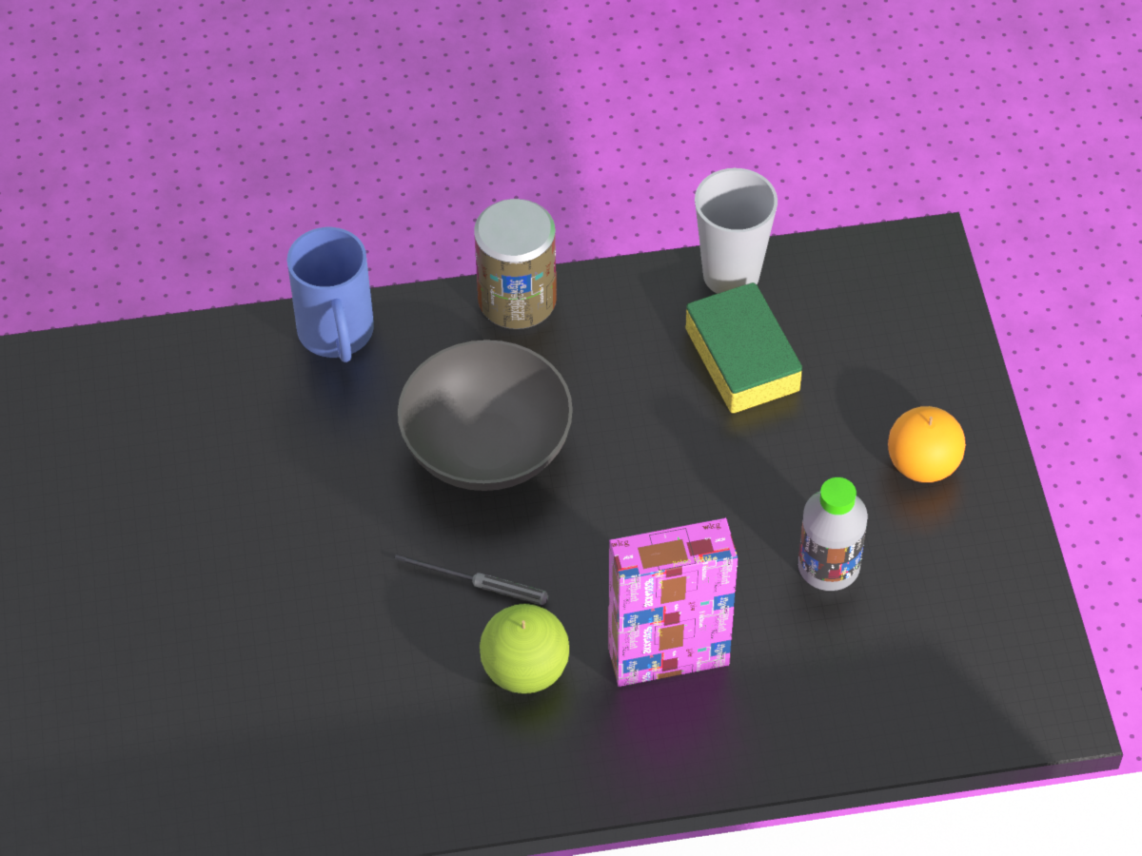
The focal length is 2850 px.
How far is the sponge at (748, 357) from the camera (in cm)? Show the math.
Physical span ≈ 11.4 cm
Opposite edges: (715, 294), (771, 399)
Apparent span = √((771 - 715)² + (399 - 294)²) = 119 px
Distance = focal length · physical span / apparent span = 2850 · 11.4 / 119 = 273.0 cm
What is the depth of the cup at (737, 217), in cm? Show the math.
Physical span ≈ 10.8 cm
Opposite edges: (732, 169), (745, 283)
Apparent span = √((745 - 732)² + (283 - 169)²) = 115 px
Distance = focal length · physical span / apparent span = 2850 · 10.8 / 115 = 267.7 cm
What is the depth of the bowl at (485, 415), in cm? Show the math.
Physical span ≈ 15.6 cm
Opposite edges: (398, 415), (571, 415)
Apparent span = 571 - 398 = 173 px
Distance = focal length · physical span / apparent span = 2850 · 15.6 / 173 = 257.0 cm
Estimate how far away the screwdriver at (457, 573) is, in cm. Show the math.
Physical span ≈ 14.2 cm
Opposite edges: (395, 556), (547, 599)
Apparent span = √((547 - 395)² + (599 - 556)²) = 158 px
Distance = focal length · physical span / apparent span = 2850 · 14.2 / 158 = 256.1 cm
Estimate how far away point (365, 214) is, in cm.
360.6
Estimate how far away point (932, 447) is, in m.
2.522
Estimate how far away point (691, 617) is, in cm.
238.2
